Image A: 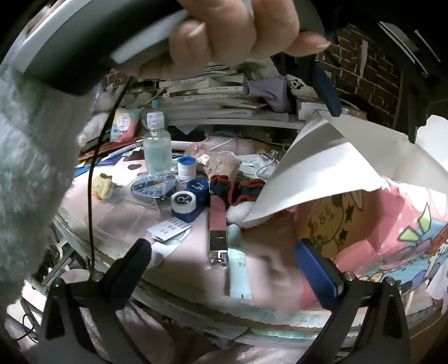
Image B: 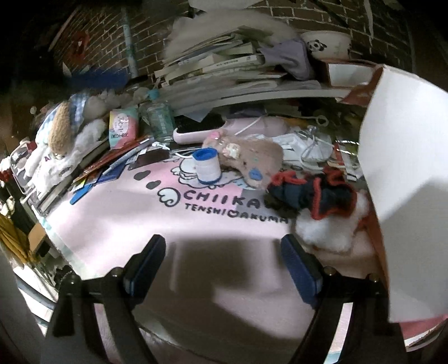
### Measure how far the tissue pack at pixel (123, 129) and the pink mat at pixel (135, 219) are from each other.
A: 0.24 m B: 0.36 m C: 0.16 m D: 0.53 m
A

